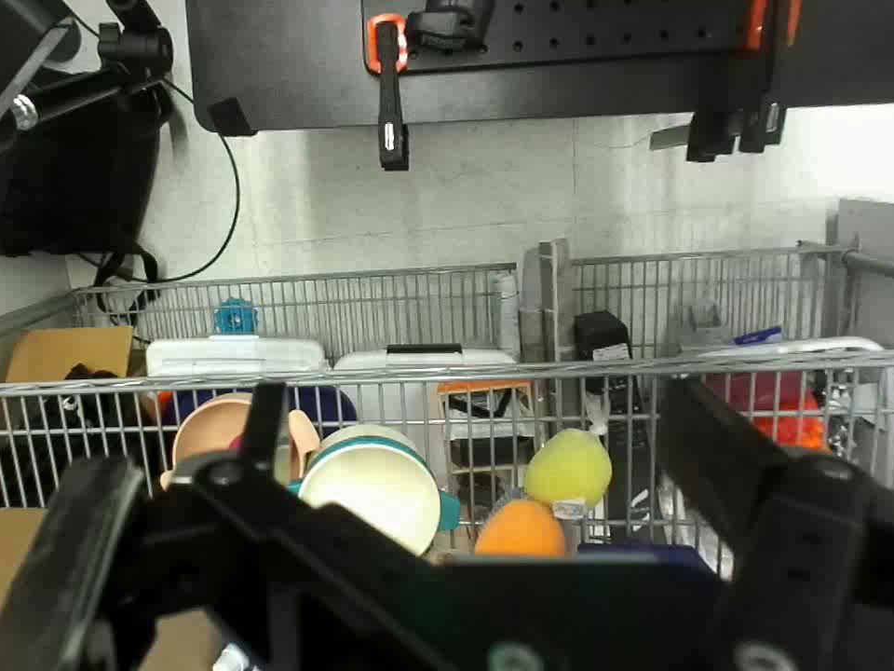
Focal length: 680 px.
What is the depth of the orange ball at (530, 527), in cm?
53.7
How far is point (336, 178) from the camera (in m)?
1.291
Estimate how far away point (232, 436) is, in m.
0.642
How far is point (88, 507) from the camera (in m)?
0.106
